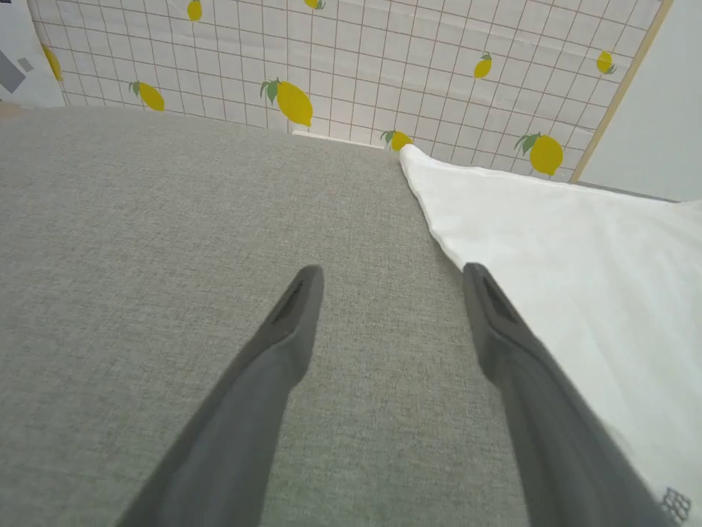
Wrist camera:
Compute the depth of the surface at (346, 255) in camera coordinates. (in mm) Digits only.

206

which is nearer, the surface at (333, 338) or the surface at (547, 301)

surface at (333, 338)

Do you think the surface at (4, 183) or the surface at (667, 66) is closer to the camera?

surface at (4, 183)

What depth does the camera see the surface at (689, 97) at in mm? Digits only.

778

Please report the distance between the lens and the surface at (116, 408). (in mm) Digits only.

139

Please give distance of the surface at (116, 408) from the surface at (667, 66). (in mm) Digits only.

1161

